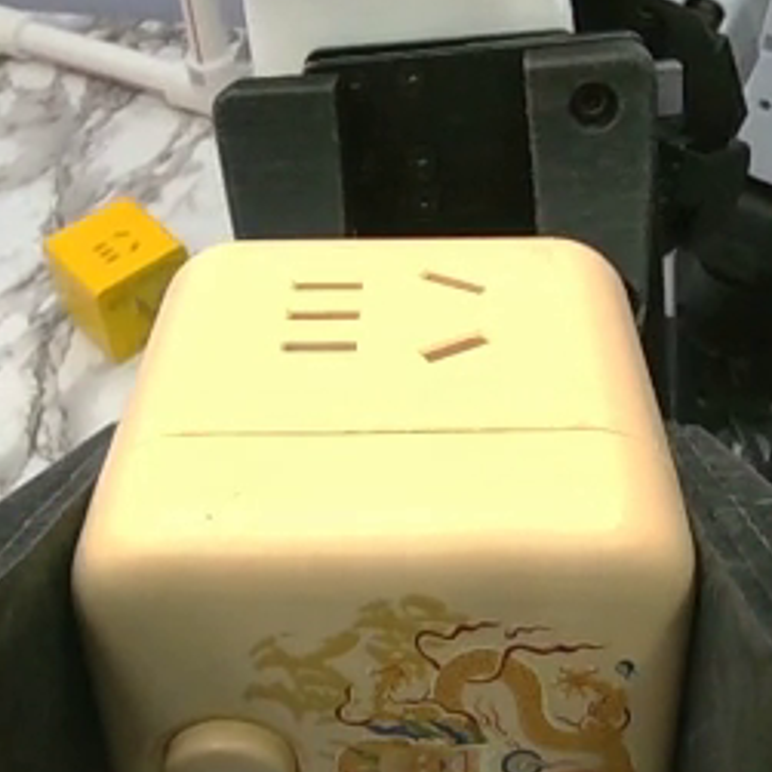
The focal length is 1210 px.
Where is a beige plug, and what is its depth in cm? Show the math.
Location: (382, 573)
Edges: (75, 586), (690, 573)
Size in the image = sqrt((690 - 75)^2 + (586 - 573)^2) = 615 px
Real size: about 5.3 cm
Distance from the camera = focal length * real size / size in the image = 1210 * 5.3 / 615 = 10.4 cm
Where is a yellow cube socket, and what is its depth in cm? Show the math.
Location: (118, 259)
Edges: (70, 316), (162, 225)
Size in the image = sqrt((162 - 70)^2 + (316 - 225)^2) = 129 px
Real size: about 7.4 cm
Distance from the camera = focal length * real size / size in the image = 1210 * 7.4 / 129 = 69.4 cm
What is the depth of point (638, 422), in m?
0.116
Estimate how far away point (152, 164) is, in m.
0.809
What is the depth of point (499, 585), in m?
0.103
